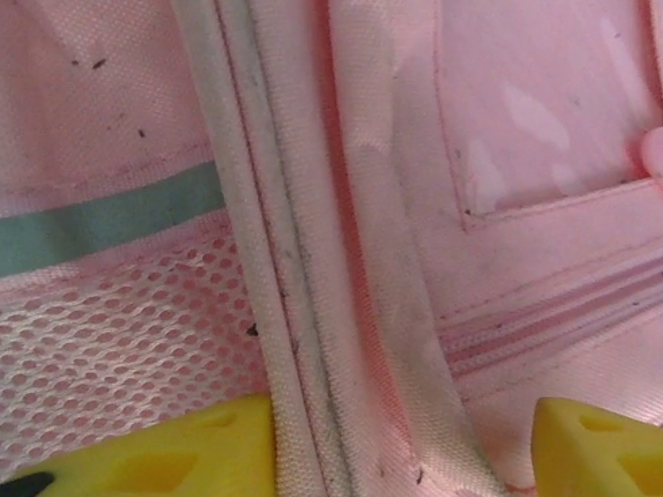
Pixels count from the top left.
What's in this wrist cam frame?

A close-up of a pink fabric item with a mesh pocket, a zip and a clear panel, with yellow gripper fingers at the bottom edge and small dark specks on the fabric.

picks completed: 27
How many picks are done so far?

27 picks

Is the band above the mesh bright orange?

No, it's grey-green.

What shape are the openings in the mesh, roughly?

Small rounded ovals

